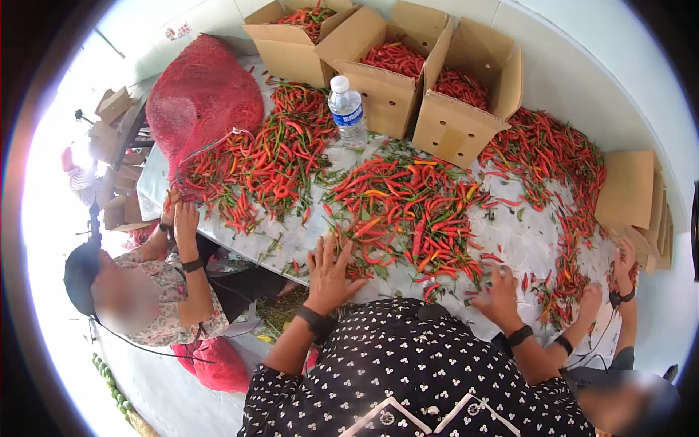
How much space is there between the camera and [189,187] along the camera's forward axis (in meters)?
0.51

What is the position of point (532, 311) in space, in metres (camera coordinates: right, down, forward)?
(0.444, 0.220, 0.463)

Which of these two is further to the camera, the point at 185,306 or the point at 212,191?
the point at 212,191

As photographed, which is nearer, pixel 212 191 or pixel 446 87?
pixel 446 87

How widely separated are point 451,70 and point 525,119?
27.8 cm

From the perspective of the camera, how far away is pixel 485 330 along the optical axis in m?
0.46

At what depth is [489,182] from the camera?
20.32 inches

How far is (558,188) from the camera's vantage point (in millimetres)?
514

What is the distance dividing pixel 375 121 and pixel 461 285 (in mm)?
438

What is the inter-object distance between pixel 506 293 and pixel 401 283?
9.76 inches

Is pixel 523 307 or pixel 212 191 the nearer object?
pixel 523 307

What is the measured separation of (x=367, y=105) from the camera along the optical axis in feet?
1.41

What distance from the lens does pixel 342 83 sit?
1.031 ft

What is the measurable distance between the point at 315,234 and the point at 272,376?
0.31m

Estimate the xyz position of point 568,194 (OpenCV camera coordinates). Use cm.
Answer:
(66.0, -12.2, 51.3)

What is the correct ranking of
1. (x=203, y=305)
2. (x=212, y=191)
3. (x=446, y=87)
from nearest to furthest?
(x=446, y=87), (x=203, y=305), (x=212, y=191)

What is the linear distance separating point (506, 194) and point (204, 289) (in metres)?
0.85

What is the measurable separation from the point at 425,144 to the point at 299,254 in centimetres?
38.7

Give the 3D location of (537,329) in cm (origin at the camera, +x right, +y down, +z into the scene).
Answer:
(47.6, 27.9, 45.5)

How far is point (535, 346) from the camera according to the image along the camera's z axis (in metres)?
0.31

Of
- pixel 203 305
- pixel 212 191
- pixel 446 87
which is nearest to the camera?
pixel 446 87

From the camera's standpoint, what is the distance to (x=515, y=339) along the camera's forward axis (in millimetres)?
337

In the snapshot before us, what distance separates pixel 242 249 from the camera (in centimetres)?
49.5
